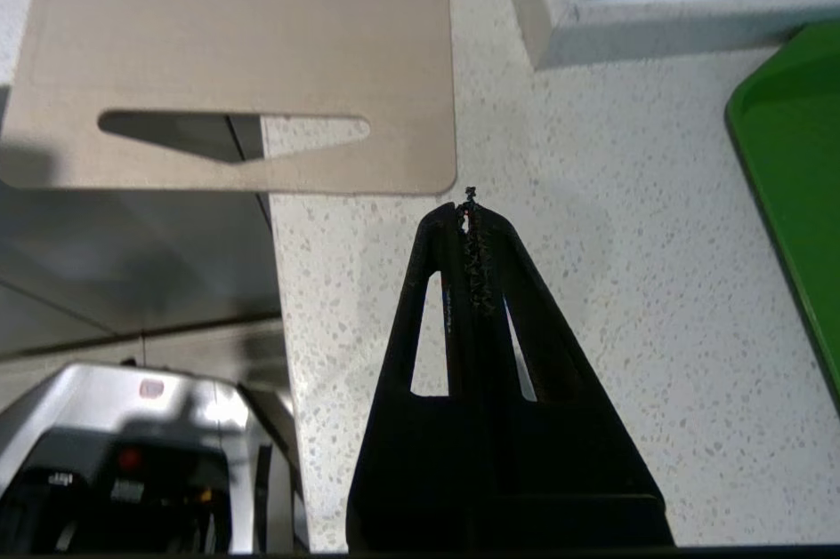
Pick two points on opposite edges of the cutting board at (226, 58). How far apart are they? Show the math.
Actual span ~ 24.8 cm
Edge pixels: (19, 58), (451, 58)
Span in pixels = 451 - 19 = 432 px
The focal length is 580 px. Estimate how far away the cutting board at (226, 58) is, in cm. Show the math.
Depth = focal length * actual span / span in pixels = 580 * 24.8 / 432 = 33.3 cm
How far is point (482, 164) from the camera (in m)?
0.33
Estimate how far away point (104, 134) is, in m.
0.31
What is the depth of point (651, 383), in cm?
29.2
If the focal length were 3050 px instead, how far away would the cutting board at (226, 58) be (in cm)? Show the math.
Depth = focal length * actual span / span in pixels = 3050 * 24.8 / 432 = 175.1 cm
